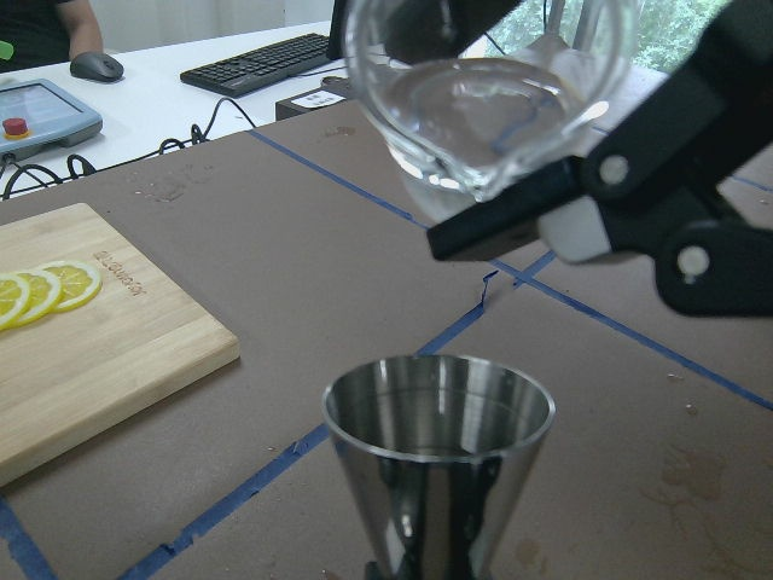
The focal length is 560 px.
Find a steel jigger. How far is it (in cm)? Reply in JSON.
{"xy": [437, 465], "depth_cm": 10.8}
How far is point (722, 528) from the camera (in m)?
0.316
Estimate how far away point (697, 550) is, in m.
0.305
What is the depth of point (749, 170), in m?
0.733
